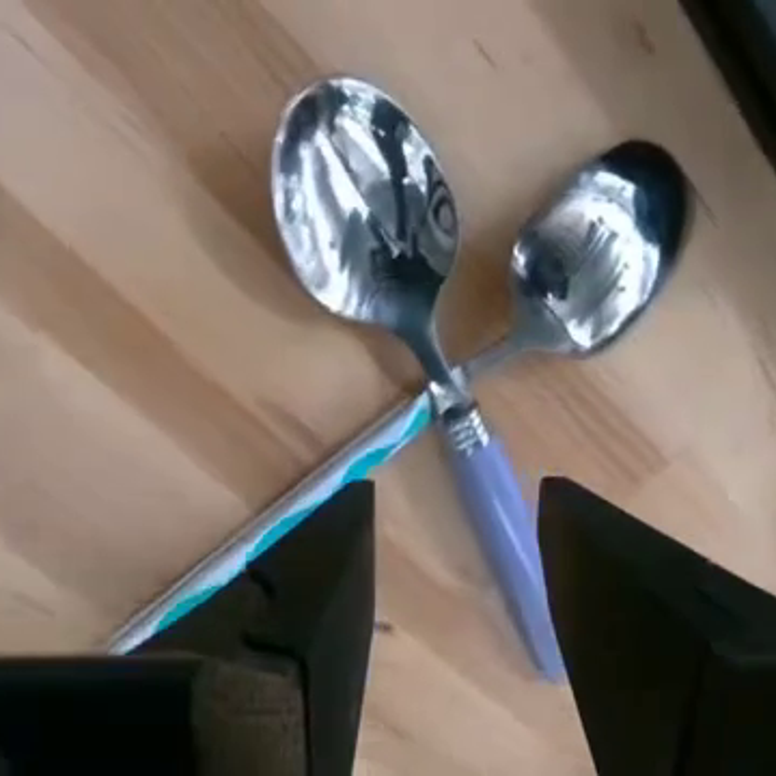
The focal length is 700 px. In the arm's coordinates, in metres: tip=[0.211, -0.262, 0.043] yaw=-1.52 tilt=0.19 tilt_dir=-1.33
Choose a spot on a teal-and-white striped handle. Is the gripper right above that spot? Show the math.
Teal-and-white striped handle: pixel (395, 430)
Spot straight below the gripper: (397, 390)
Gap right in the picture ≈ -0.001 m
Gap up in the picture ≈ -0.008 m
Picture right, in the arm's axes = (cos(yaw), sin(yaw)) = (cos(-1.52), sin(-1.52)) = (0.051, -0.999)
Picture up, in the arm's axes = (-sin(yaw), cos(yaw)) = (0.999, 0.051)
Move = gap right × picture right + gap up × picture up = -0.001 × (0.051, -0.999) + (-0.008) × (0.999, 0.051) = (-0.008, 0.001) m
New position = tip + move = (0.211, -0.262) + (-0.008, 0.001) = (0.203, -0.261) m
Length of the move = √((-0.008)² + 0.001²) = 0.008 m
Lined up (within 0.02 m)? 0.008 < 0.02, so yes
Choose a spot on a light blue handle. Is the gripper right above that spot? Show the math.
Light blue handle: pixel (492, 494)
Spot straight below the gripper: (397, 390)
Gap right in the picture ≈ 0.023 m
Gap up in the picture ≈ -0.027 m
Picture right, in the arm's axes = (cos(yaw), sin(yaw)) = (cos(-1.52), sin(-1.52)) = (0.051, -0.999)
Picture up, in the arm's axes = (-sin(yaw), cos(yaw)) = (0.999, 0.051)
Move = gap right × picture right + gap up × picture up = 0.023 × (0.051, -0.999) + (-0.027) × (0.999, 0.051) = (-0.026, -0.024) m
New position = tip + move = (0.211, -0.262) + (-0.026, -0.024) = (0.185, -0.286) m
Length of the move = √((-0.026)² + (-0.024)²) = 0.035 m
Lined up (within 0.02 m)? 0.035 ≥ 0.02, so no
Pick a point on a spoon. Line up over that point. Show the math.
Spoon: pixel (626, 192)
Spot straight below the gripper: (397, 390)
Gap right in the picture ≈ 0.049 m
Gap up in the picture ≈ 0.045 m
Picture right, in the arm's axes = (cos(yaw), sin(yaw)) = (cos(-1.52), sin(-1.52)) = (0.051, -0.999)
Picture up, in the arm's axes = (-sin(yaw), cos(yaw)) = (0.999, 0.051)
Move = gap right × picture right + gap up × picture up = 0.049 × (0.051, -0.999) + 0.045 × (0.999, 0.051) = (0.047, -0.047) m
New position = tip + move = (0.211, -0.262) + (0.047, -0.047) = (0.258, -0.309) m
Length of the move = √(0.047² + (-0.047)²) = 0.066 m
Lined up before moving (within 0.02 m)? 0.066 ≥ 0.02, so no
